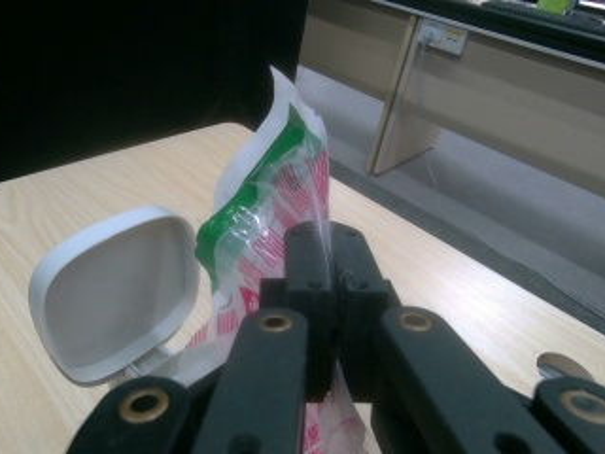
In this picture, how far from the camera is the spot at pixel 144,326?
Answer: 20.2 centimetres
In this image, which is closer: the spot at pixel 142,324 or the spot at pixel 375,190?
Answer: the spot at pixel 142,324
is the spot at pixel 577,246 closer than 250 centimetres to the camera
Answer: yes
Give me the depth of the spot at pixel 165,267.
Answer: 19.5 centimetres
I'd like the distance from the camera to the spot at pixel 138,176.
Answer: 49.9 centimetres
Depth reading at the spot at pixel 413,193?
Answer: 190.9 centimetres
Report the point-to-point distance between the spot at pixel 413,193 and the spot at pixel 144,326.
Answer: 181.4 centimetres
How far does the spot at pixel 142,324 sit from the spot at pixel 138,176?
Answer: 34.2 centimetres
